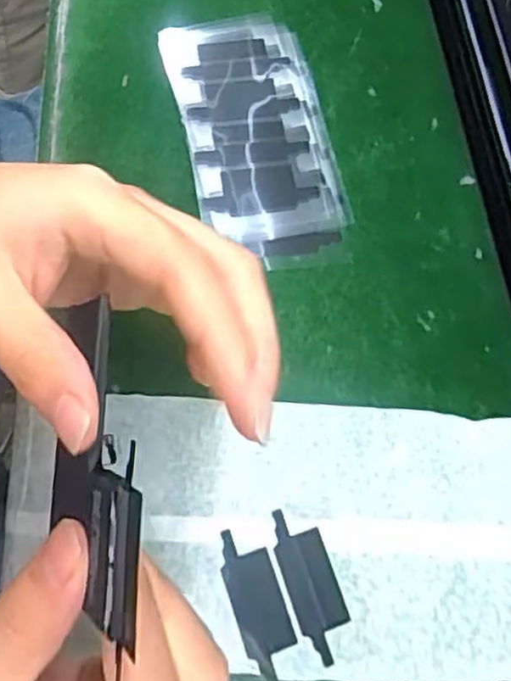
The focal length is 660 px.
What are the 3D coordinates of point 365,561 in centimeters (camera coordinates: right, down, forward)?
(3.6, 7.5, 28.9)

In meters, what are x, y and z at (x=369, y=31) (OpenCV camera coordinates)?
(0.056, -0.149, 0.305)

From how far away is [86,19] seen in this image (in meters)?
0.273

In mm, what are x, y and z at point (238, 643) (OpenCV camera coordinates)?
(-11, 101, 277)

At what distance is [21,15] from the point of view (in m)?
0.667

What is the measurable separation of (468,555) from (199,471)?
105 millimetres

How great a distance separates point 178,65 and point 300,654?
0.767 feet

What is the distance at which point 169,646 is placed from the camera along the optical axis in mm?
189

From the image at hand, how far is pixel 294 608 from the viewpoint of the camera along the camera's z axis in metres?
0.283

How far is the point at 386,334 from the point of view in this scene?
29.7cm

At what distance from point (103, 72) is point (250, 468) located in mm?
177

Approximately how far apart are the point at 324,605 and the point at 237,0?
254mm

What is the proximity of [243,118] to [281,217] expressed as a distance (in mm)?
48

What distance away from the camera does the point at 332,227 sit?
0.964 ft

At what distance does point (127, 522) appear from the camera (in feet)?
0.566

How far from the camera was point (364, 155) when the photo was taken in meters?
0.302

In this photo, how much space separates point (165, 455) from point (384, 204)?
0.142 m

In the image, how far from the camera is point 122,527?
172 millimetres
